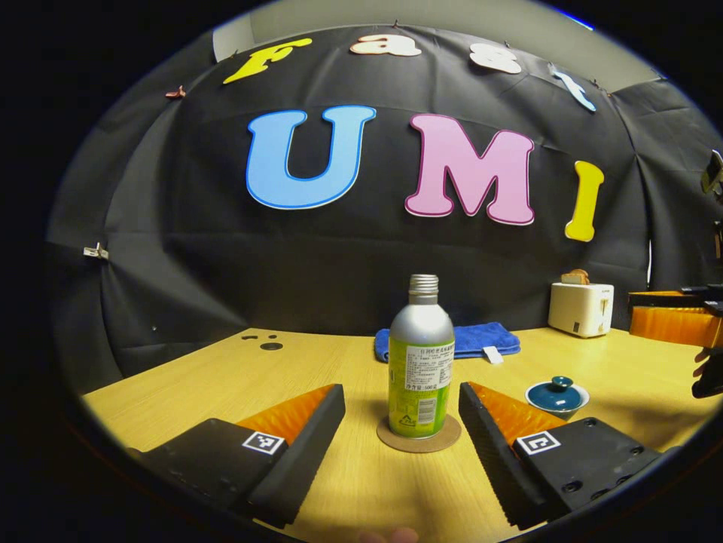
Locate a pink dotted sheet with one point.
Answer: There isn't a pink dotted sheet in this view.
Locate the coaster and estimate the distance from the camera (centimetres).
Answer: (x=420, y=445), 18.8 centimeters
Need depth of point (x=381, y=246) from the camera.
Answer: 58.0 centimeters.
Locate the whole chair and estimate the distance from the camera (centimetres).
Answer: I don't see any whole chair in this image.
